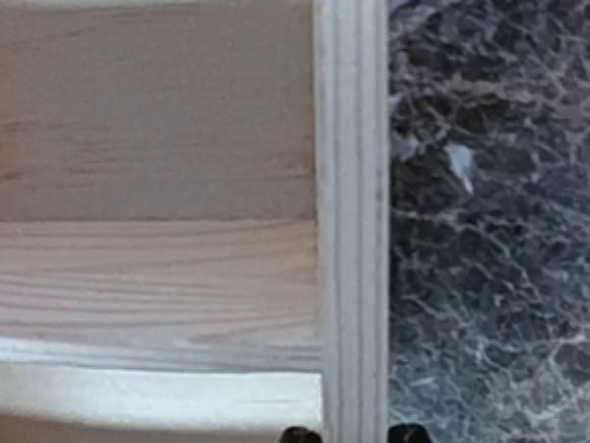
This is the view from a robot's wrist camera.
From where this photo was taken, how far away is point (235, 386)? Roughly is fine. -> around 127 mm
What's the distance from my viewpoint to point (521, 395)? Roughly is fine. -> around 132 mm
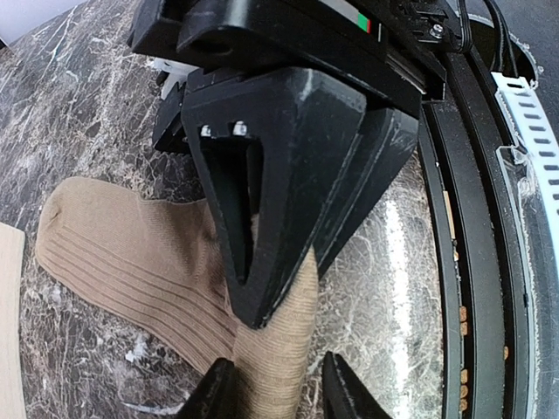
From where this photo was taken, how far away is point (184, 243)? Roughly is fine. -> around 180 mm
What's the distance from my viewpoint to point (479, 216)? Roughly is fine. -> around 148 mm
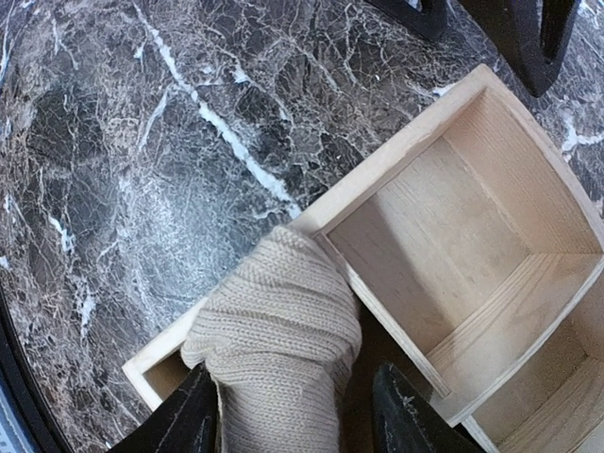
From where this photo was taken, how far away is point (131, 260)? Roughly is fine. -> around 151 mm
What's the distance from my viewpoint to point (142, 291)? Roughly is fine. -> around 150 mm
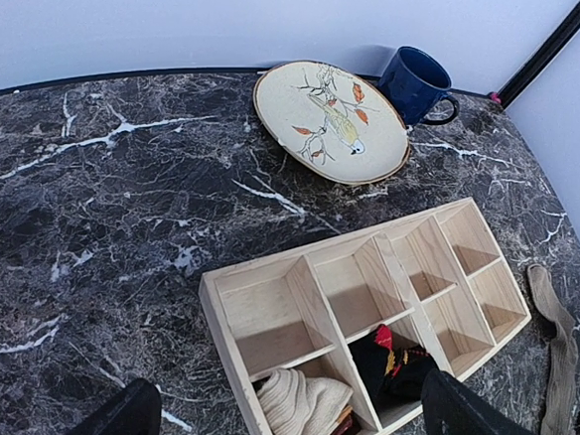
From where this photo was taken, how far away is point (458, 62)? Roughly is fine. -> around 555 mm
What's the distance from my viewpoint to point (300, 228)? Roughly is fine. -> around 333 mm
